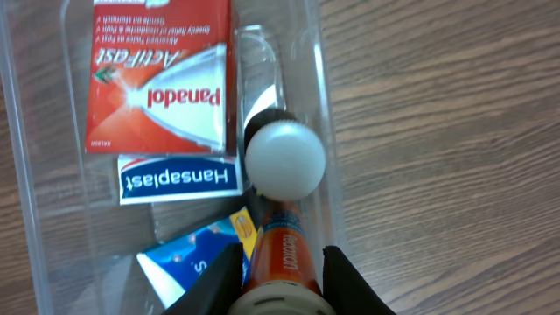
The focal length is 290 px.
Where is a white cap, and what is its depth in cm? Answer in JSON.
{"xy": [284, 154], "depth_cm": 10.2}
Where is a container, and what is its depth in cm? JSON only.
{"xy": [88, 234], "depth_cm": 21.8}
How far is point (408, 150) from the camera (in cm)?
22.1
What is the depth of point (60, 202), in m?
0.217
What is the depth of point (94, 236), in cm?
21.8
